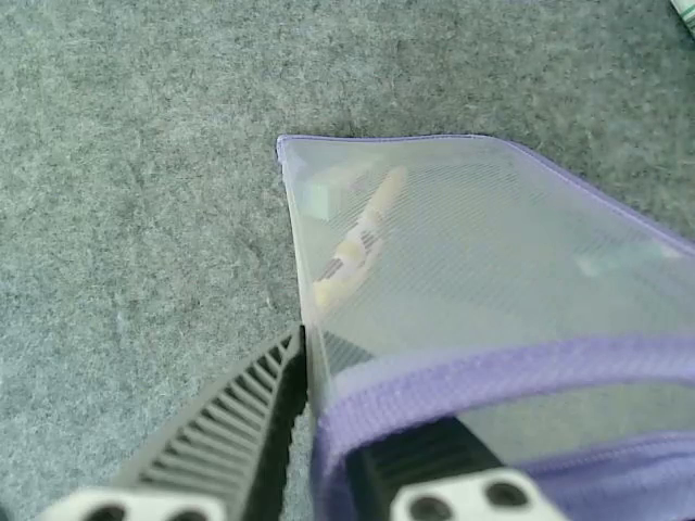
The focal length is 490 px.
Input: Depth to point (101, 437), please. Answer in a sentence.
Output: The camera is 10.6 inches from point (101, 437).
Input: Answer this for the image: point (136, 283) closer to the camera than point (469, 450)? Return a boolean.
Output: False
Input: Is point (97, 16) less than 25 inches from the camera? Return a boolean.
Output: True
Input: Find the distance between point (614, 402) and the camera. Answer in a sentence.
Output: Its depth is about 11.0 inches.
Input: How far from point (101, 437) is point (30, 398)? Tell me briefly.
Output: Estimated: 1.7 inches.
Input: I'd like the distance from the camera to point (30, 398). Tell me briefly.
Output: About 10.6 inches.
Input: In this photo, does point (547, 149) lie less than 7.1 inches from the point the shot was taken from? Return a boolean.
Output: False
